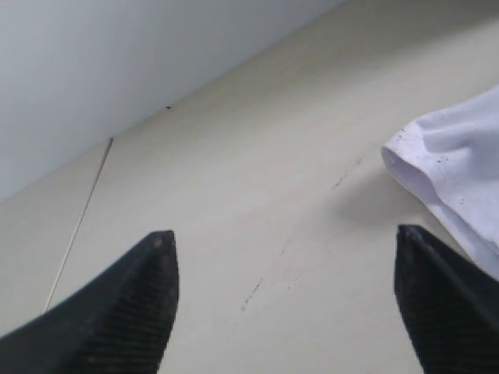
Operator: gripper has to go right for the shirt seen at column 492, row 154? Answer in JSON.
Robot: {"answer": true}
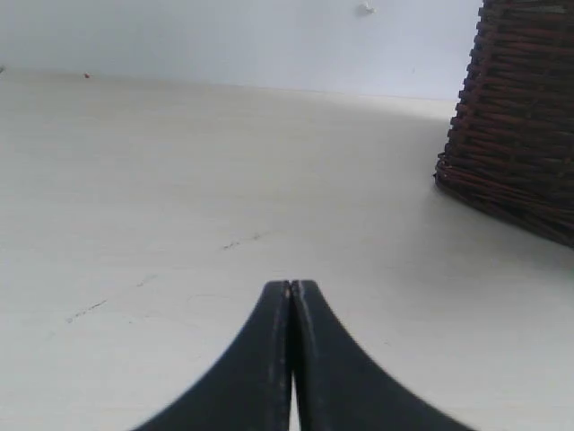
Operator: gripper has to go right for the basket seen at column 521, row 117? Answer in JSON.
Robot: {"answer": true}
